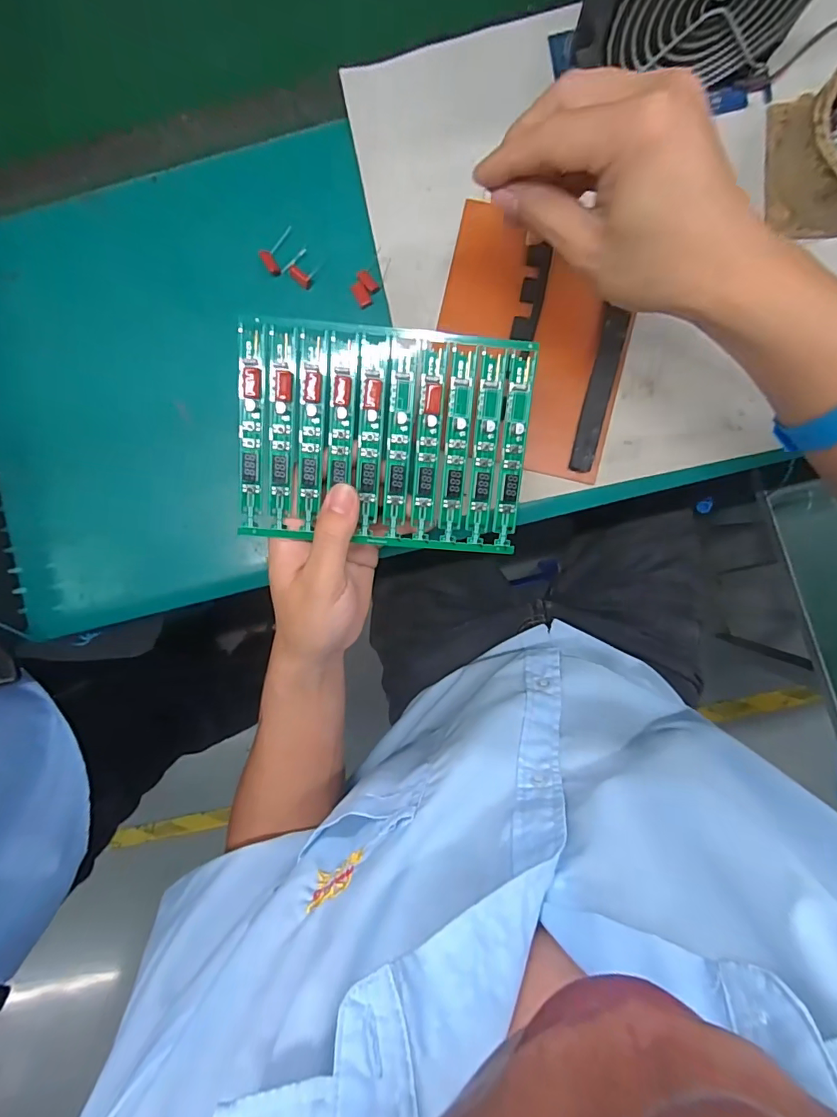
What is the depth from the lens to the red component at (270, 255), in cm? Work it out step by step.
Edge pixels: (258, 255), (291, 228)
Actual size across the line of sight ≈ 3.0 cm
Size in pixels = √((291 − 258)² + (255 − 228)²) = 43 px
Focal length ≈ 480 px
Depth = focal length × actual size ÷ size in pixels = 480 × 3.0 ÷ 43 = 33.5 cm
